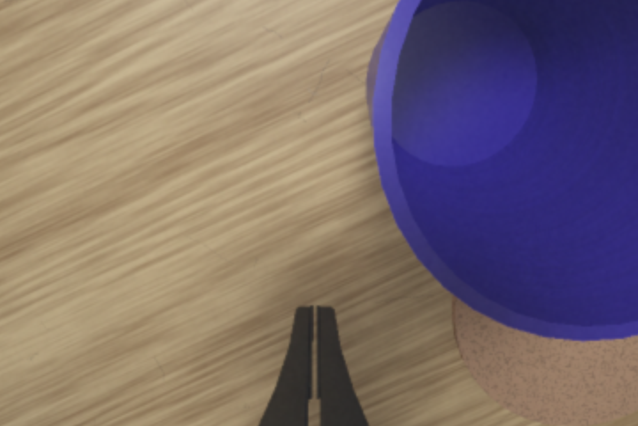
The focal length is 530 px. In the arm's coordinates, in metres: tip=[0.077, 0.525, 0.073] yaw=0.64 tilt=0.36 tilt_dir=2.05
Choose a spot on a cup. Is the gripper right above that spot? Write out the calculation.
Cup: at (619, 84)
Spot straight below the gripper: (304, 227)
Offset right in the picture ≈ 0.081 m
Offset up in the picture ≈ 0.052 m
Picture right, in the arm's axes = (cos(yaw), sin(yaw)) = (cos(0.64), sin(0.64)) = (0.802, 0.597)
Picture up, in the arm's axes = (-sin(yaw), cos(yaw)) = (-0.597, 0.802)
Move = offset right · picture right + offset up · picture up = 0.081 · (0.802, 0.597) + 0.052 · (-0.597, 0.802) = (0.034, 0.090) m
New position = tip + move = (0.077, 0.525) + (0.034, 0.090) = (0.111, 0.615) m
Distance to move = √(0.034² + 0.090²) = 0.096 m
Lined up (within 0.02 m)? 0.096 ≥ 0.02, so no
